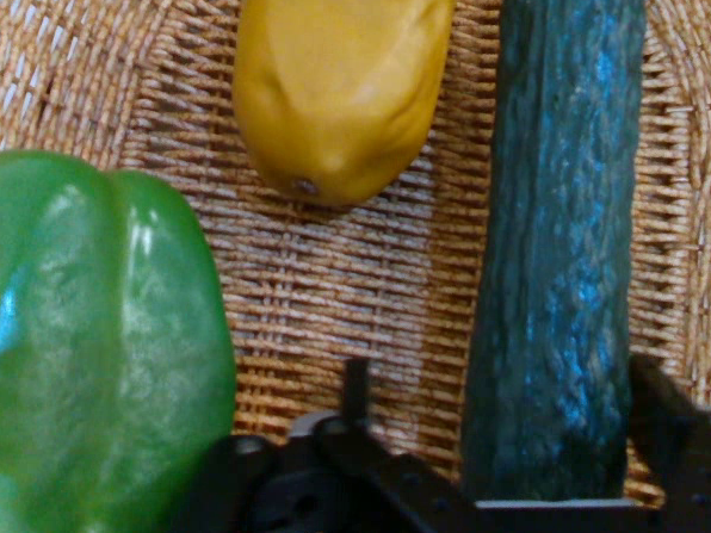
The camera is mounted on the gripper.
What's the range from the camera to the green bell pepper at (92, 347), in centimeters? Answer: 14.1 centimeters.
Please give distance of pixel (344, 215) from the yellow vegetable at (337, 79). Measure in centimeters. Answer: Close to 5.9 centimeters.
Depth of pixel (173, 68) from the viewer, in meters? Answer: Around 0.225 meters.
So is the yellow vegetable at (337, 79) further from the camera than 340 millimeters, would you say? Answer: No
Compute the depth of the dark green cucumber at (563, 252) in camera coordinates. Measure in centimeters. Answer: That's 16.8 centimeters.
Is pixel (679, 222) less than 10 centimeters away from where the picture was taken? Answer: No
